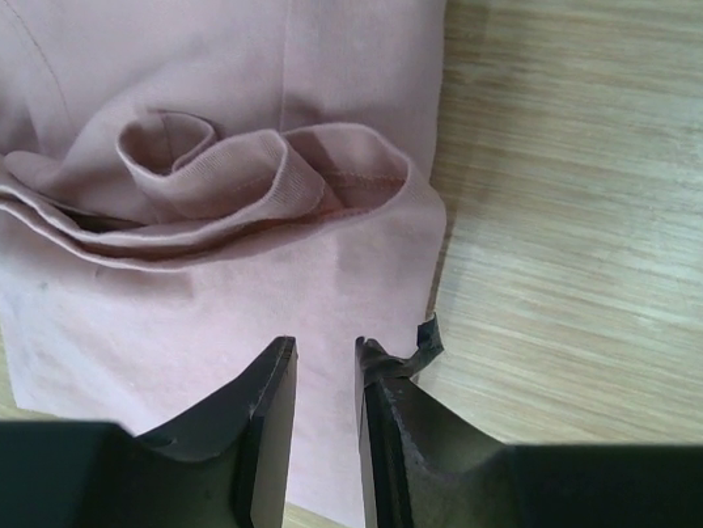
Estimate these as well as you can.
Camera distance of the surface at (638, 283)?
approximately 6.5 in
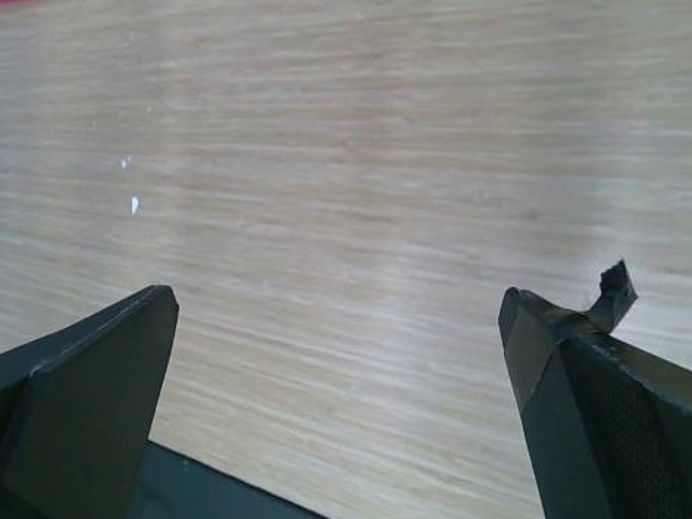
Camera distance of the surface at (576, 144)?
approximately 12.9 in
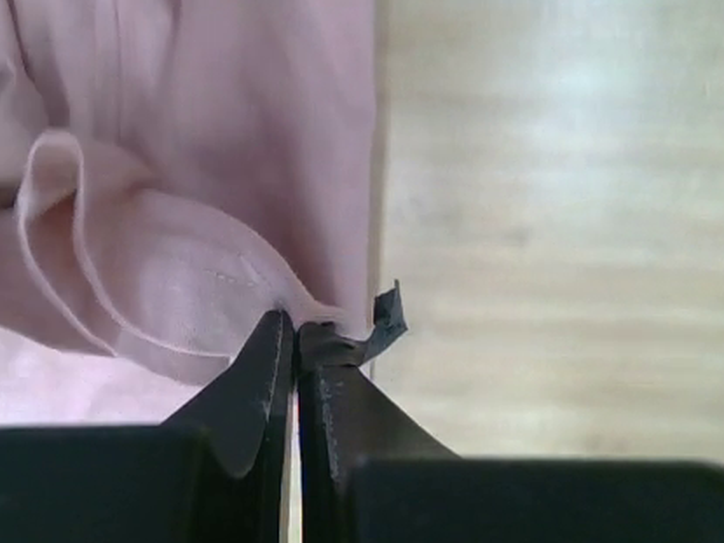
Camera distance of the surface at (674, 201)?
approximately 8.7 in
